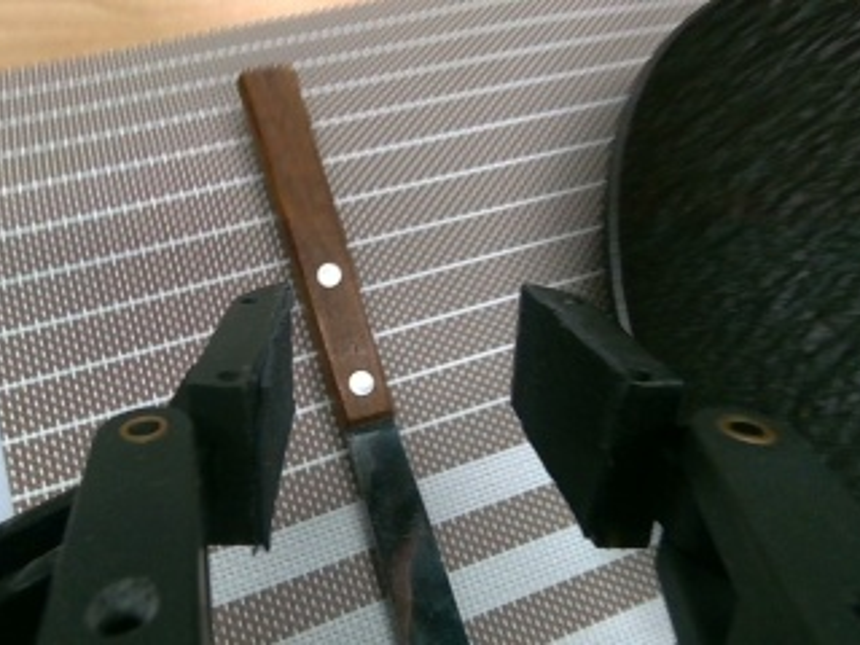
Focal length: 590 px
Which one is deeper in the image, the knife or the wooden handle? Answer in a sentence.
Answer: The more distant is the wooden handle.
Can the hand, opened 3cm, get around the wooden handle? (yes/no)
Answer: yes
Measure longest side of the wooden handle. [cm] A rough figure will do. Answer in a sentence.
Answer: I'd put the wooden handle at 10cm.
